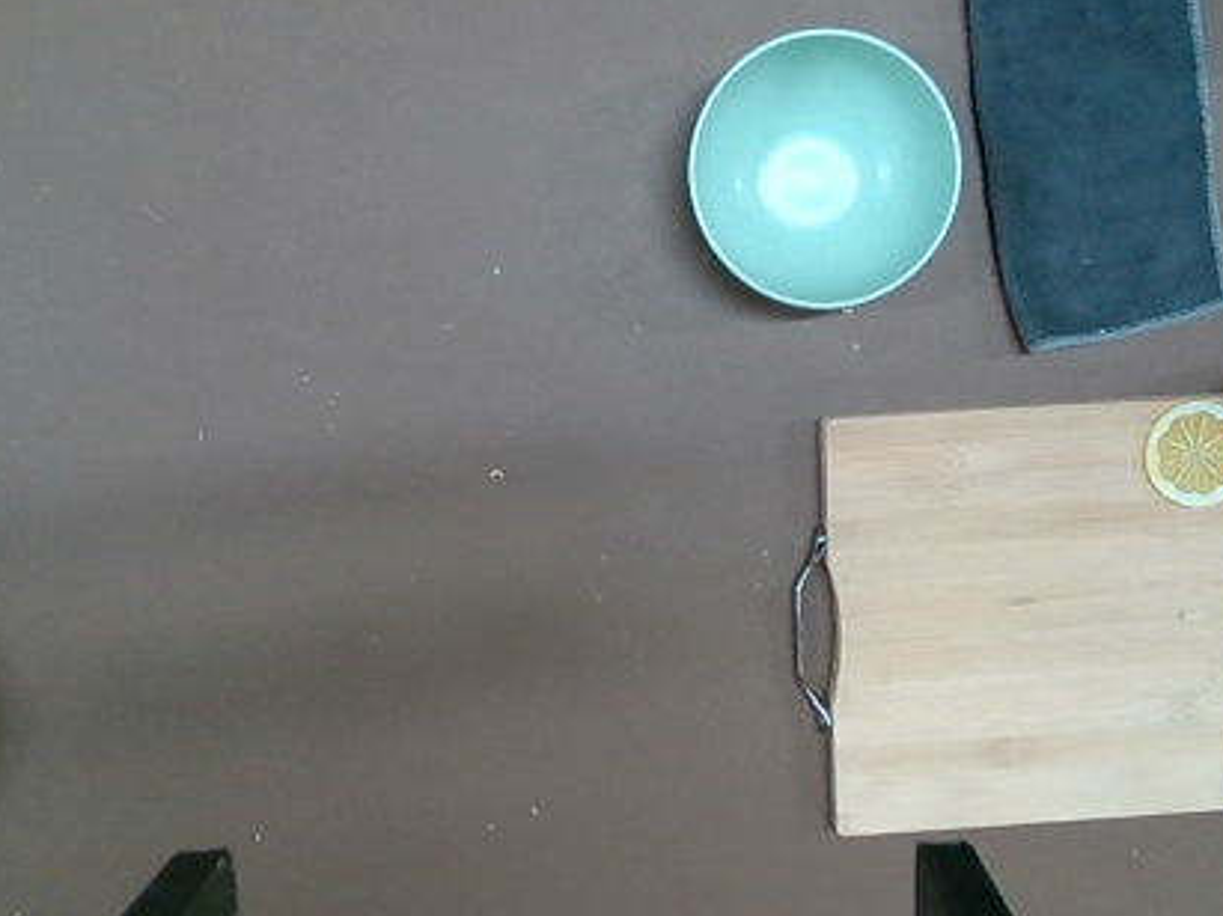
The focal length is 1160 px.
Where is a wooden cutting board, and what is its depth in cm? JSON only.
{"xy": [1048, 620], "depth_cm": 63.6}
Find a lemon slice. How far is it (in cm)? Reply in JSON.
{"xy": [1200, 438], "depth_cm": 62.2}
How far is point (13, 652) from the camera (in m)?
0.63
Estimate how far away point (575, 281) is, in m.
0.61
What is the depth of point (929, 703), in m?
0.64
